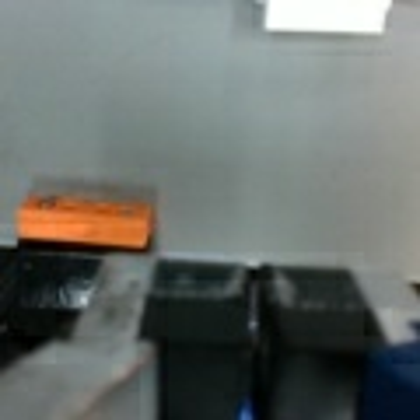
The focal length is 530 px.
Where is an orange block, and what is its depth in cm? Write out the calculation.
Location: (57, 218)
Edges: (18, 215), (151, 227)
Span in the image = sqrt((151 - 18)^2 + (227 - 215)^2) = 134 px
Physical span ≈ 5.8 cm
Depth = focal length * physical span / span in the image = 530 * 5.8 / 134 = 22.9 cm
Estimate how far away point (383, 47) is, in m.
0.22
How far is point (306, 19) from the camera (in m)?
0.19
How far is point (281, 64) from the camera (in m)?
0.22
